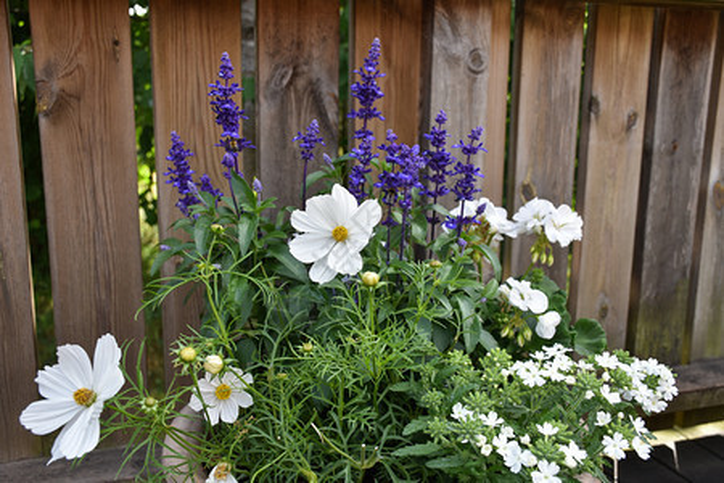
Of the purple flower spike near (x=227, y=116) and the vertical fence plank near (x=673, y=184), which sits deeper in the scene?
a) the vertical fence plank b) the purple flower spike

a

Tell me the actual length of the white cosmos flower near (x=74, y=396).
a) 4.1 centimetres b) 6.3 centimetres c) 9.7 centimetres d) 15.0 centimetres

c

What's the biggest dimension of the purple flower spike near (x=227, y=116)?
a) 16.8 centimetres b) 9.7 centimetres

b

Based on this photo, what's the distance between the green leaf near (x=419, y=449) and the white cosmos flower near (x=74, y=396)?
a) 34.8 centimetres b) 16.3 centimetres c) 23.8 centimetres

c

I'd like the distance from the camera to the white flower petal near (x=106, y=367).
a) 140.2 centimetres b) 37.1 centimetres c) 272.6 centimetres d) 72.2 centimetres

d

